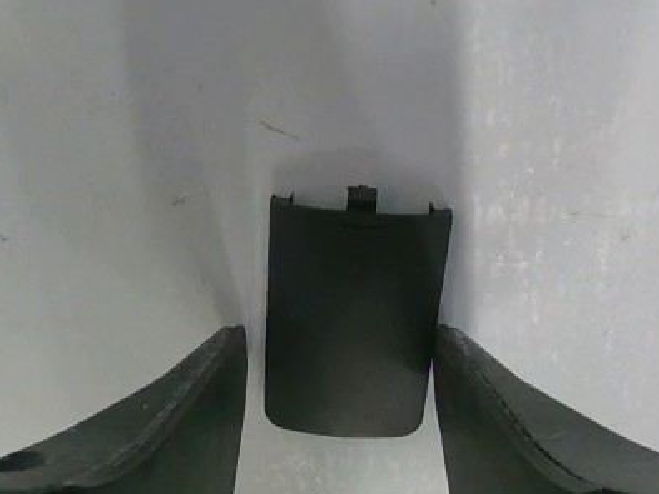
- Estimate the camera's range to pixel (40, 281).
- 14.7 centimetres.
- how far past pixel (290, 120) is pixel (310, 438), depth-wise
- 2.8 centimetres.
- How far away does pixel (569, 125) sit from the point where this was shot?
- 13.0 centimetres.
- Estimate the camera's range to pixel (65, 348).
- 15.4 centimetres.
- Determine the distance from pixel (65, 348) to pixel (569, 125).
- 12.3 centimetres.
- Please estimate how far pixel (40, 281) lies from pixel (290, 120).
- 6.8 centimetres.
